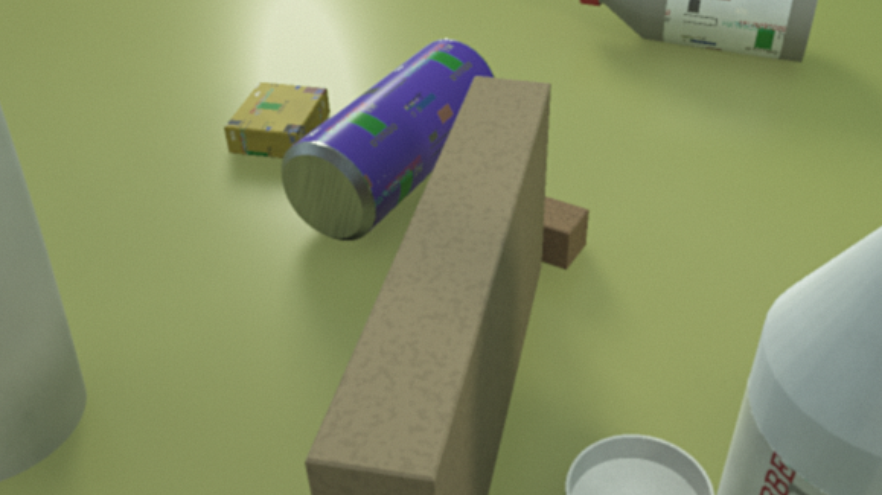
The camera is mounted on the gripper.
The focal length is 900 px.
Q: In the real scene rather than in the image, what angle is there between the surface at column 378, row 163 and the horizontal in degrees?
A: Roughly 55 deg.
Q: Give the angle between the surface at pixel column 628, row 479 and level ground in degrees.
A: Roughly 0 deg.
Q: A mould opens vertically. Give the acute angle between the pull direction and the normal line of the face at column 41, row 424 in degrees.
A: Roughly 85 deg.
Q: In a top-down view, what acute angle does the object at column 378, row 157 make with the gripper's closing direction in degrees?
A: Roughly 64 deg.
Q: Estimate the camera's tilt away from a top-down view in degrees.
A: Roughly 53 deg.
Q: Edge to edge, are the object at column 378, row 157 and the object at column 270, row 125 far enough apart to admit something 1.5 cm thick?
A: Yes.
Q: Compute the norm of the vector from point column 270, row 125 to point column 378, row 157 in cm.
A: Roughly 10.5 cm.
